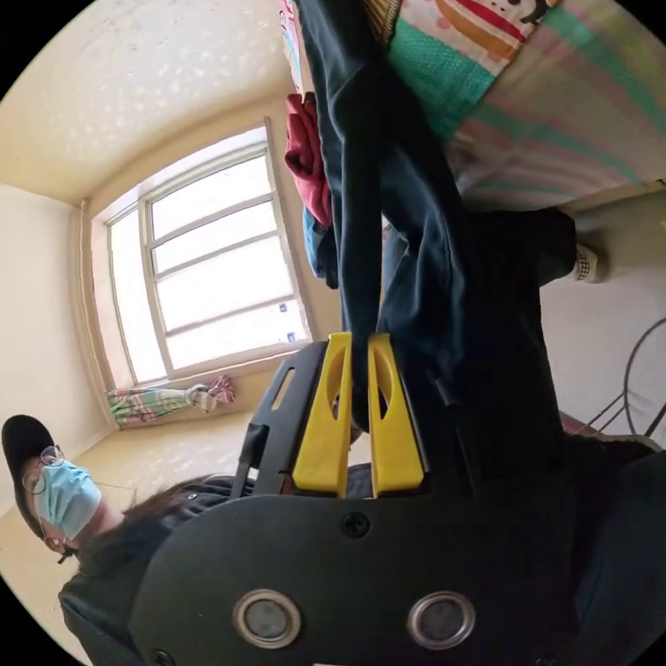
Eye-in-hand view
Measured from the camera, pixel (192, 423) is 1.6 meters away.
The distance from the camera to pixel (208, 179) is 1.7 meters.
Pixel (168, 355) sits 1.8 meters from the camera.
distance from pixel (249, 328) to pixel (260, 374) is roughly 0.4 meters
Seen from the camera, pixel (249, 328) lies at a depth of 1.8 meters.
